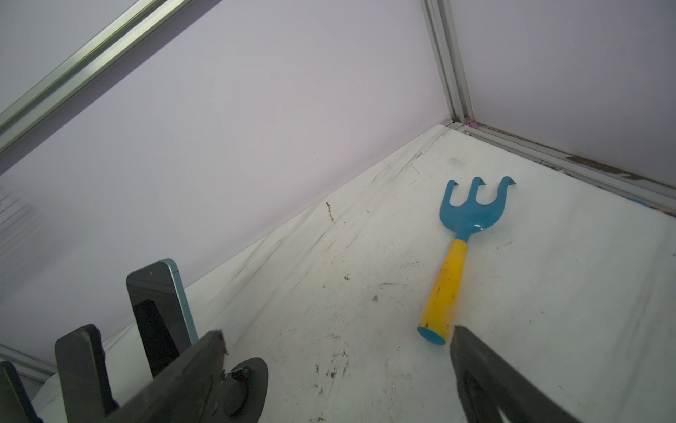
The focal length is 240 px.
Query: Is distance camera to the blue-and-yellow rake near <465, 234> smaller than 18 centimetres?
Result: no
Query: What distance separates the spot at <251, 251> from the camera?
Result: 51.6 centimetres, roughly.
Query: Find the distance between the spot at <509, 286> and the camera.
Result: I'd estimate 22.1 centimetres.
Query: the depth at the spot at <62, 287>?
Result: Depth: 53.7 centimetres.
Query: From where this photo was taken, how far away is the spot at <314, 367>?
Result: Depth: 26.3 centimetres.
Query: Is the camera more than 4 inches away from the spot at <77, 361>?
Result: yes
